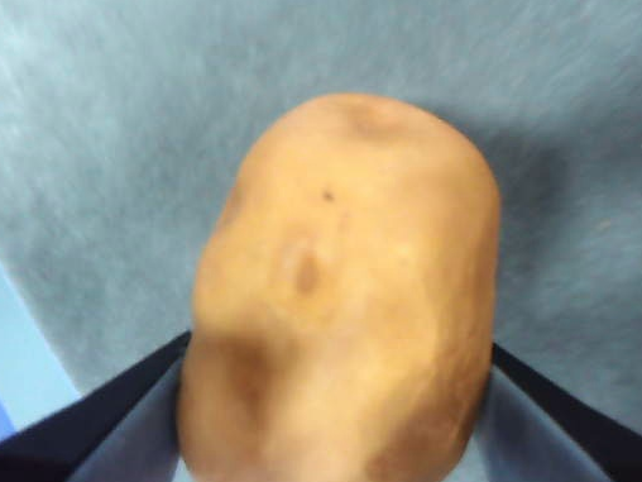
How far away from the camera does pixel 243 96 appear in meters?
0.165

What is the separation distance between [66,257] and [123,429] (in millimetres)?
104

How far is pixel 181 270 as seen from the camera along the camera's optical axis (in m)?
0.169

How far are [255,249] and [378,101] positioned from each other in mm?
41

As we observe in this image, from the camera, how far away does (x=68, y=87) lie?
0.180 meters

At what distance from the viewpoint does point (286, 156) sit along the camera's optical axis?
0.099 metres

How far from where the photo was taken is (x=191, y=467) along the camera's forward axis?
98mm

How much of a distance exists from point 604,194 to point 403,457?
92 mm

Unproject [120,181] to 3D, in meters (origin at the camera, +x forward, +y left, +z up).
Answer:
(0.175, 0.061, 0.018)

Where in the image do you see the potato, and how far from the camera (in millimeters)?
(340,301), 86 millimeters

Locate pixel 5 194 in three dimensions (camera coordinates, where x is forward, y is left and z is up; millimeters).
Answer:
(186, 101, 15)

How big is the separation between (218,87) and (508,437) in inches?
4.74

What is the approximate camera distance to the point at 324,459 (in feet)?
0.270

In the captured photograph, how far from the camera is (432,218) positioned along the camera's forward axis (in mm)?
91

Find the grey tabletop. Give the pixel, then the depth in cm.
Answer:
[580,100], 14.3 cm

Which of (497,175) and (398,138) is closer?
(398,138)

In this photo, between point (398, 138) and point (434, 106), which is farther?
point (434, 106)

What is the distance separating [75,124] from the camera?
0.588 feet

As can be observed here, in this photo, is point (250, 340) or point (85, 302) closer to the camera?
point (250, 340)
